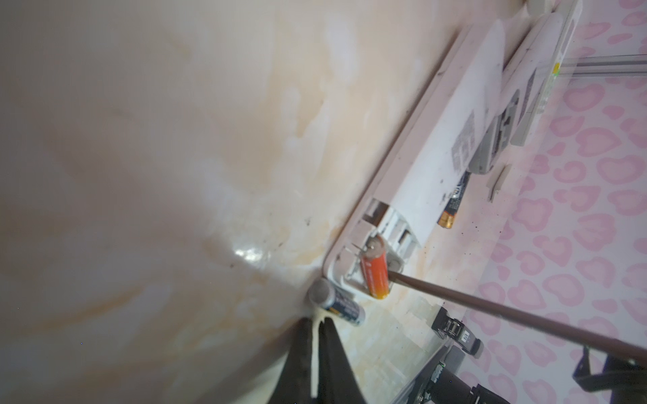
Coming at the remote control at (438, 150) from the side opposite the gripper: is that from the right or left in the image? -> right
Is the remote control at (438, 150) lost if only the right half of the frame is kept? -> no
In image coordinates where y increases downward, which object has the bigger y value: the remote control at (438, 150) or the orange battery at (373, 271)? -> the orange battery
